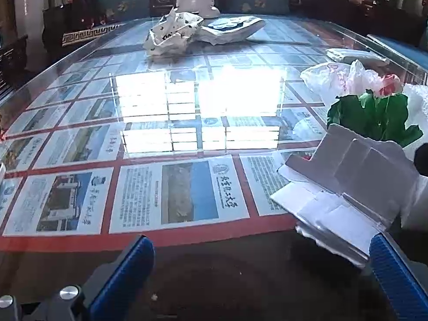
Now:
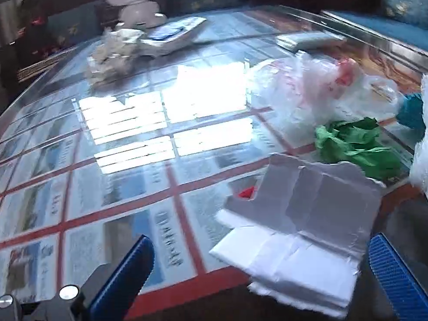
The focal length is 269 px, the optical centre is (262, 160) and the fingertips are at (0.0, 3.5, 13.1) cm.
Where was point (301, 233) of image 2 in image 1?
[344, 194]
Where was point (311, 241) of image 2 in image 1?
[351, 202]
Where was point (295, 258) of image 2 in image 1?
[335, 213]
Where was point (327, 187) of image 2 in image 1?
[372, 160]
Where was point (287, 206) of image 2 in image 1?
[336, 170]
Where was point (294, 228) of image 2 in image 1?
[340, 189]
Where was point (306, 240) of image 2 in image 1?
[347, 200]
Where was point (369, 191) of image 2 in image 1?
[405, 170]
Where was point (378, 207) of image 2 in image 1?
[408, 184]
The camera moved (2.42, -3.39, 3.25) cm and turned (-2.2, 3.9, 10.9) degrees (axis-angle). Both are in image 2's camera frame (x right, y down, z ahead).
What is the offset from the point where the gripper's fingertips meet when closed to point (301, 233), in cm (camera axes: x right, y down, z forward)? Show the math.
Same point in image 1: (344, 194)
Lens distortion: small
Without the rotation = (344, 194) rotated by (2.2, -3.9, -10.9) degrees = (328, 169)
Disparity in y = 169 - 233 = -64 px
Pixels from centre = 169 - 160 = 9 px
Depth = (focal length · move down - pixels from centre · move ahead) / disparity = (269 · (-3.39) - 9 · 3.25) / (-64) = (-911.91 - 29.25) / (-64) = -941.16 / (-64) = 14.7 cm
Right of the camera = (x - centre x) · depth / focal length = (301 - 262) · 14.7 / 269 = 2.1 cm
Down from the camera = (y - centre y) · depth / focal length = (233 - 160) · 14.7 / 269 = 4.0 cm
From the fingertips = (right, down, depth) - fingertips = (2.1, 4.0, 14.7) - (0.0, 3.5, 13.1) = (2.1, 0.5, 1.6) cm
Between the fingers? maybe
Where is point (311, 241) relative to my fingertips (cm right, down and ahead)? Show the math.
Same point in image 1: (351, 202)
Lens distortion: small
Without the rotation = (351, 202) rotated by (2.2, -3.9, -10.9) degrees = (336, 175)
Disparity in y = 175 - 241 = -66 px
Pixels from centre = 175 - 160 = 15 px
Depth = (focal length · move down - pixels from centre · move ahead) / disparity = (269 · (-3.39) - 15 · 3.25) / (-66) = (-911.91 - 48.75) / (-66) = -960.66 / (-66) = 14.6 cm
Right of the camera ≈ 2.8 cm
Down from the camera ≈ 4.5 cm
From the fingertips = (right, down, depth) - fingertips = (2.8, 4.5, 14.6) - (0.0, 3.5, 13.1) = (2.8, 1.0, 1.5) cm
Between the fingers? maybe
